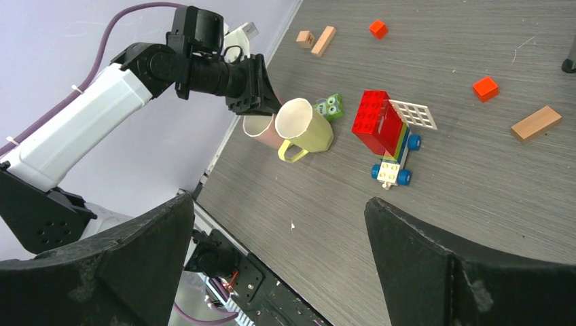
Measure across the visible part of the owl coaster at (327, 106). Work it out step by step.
Actual size ~ 4.9 cm
Opposite edges: (326, 98), (333, 119)
Size in the image = sqrt((333 - 326)**2 + (119 - 98)**2) = 22 px
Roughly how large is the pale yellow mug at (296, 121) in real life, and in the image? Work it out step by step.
Actual size ~ 10.7 cm
Opposite edges: (289, 100), (308, 152)
Size in the image = sqrt((308 - 289)**2 + (152 - 100)**2) = 55 px
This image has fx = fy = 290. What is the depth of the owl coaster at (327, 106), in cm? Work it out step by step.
Depth = focal length * actual size / size in the image = 290 * 4.9 / 22 = 64.6 cm
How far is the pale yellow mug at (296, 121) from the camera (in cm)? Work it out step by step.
Depth = focal length * actual size / size in the image = 290 * 10.7 / 55 = 56.4 cm
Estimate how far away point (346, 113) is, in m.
0.618
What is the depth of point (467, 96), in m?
0.488
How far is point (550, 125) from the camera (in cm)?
40.0
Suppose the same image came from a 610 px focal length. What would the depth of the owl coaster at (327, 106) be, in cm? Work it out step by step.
Depth = focal length * actual size / size in the image = 610 * 4.9 / 22 = 135.9 cm
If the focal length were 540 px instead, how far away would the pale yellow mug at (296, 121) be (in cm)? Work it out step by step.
Depth = focal length * actual size / size in the image = 540 * 10.7 / 55 = 105.1 cm
